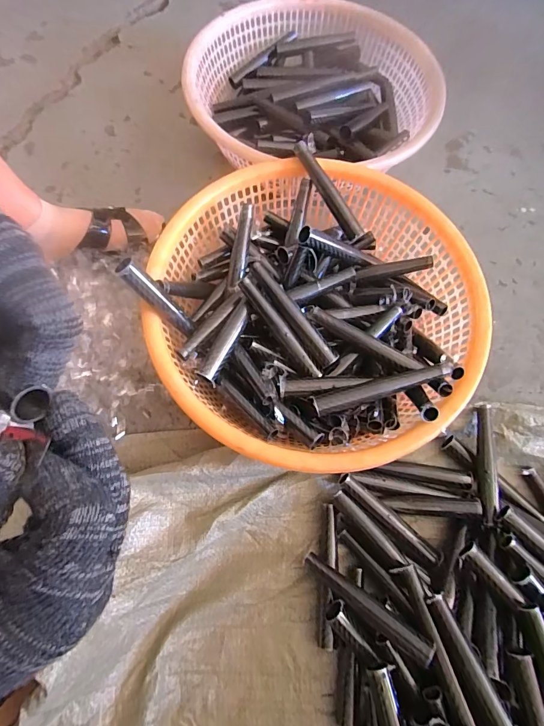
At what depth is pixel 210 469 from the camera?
0.447 metres

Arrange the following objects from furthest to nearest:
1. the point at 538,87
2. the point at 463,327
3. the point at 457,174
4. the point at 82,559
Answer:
the point at 538,87 > the point at 457,174 > the point at 463,327 > the point at 82,559

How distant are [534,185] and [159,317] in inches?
27.98

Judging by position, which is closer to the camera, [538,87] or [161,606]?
[161,606]

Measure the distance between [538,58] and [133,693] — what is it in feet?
4.260

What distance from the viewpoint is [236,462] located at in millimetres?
453

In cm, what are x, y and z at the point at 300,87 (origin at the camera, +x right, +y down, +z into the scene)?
(4.8, -46.3, 65.6)

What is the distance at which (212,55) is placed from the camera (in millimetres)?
655

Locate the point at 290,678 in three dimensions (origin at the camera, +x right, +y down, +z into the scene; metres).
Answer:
(0.021, 0.345, 0.427)

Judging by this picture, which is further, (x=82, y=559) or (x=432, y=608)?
(x=432, y=608)

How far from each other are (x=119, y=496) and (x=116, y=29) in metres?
1.035

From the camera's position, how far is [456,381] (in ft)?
1.428

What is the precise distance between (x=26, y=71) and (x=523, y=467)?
1.105 meters

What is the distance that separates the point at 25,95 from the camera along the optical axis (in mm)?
743

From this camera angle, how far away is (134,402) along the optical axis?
20.85 inches

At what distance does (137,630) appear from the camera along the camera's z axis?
0.416 meters

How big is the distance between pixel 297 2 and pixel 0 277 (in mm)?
793

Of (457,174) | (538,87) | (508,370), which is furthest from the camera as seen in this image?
(538,87)

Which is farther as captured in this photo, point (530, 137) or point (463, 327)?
point (530, 137)

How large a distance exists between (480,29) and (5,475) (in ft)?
3.941

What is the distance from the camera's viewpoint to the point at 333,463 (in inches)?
15.61

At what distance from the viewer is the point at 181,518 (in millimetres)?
448

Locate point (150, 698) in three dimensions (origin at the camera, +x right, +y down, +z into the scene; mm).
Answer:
(-122, 337, 392)
